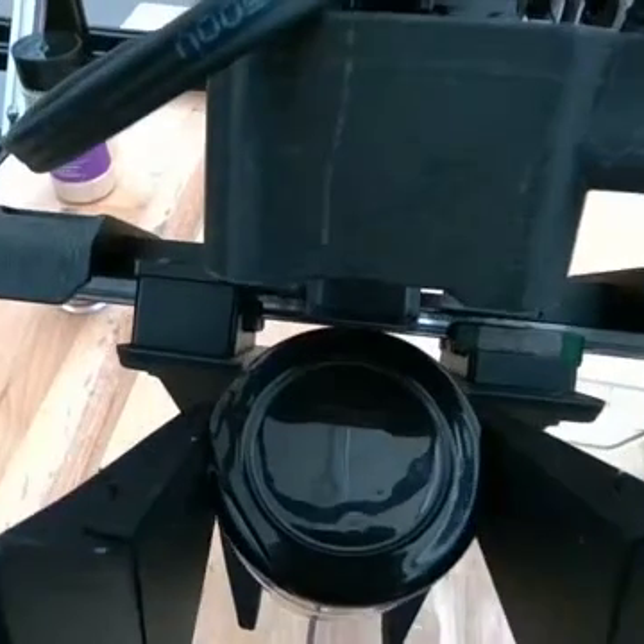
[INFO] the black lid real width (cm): 4.0
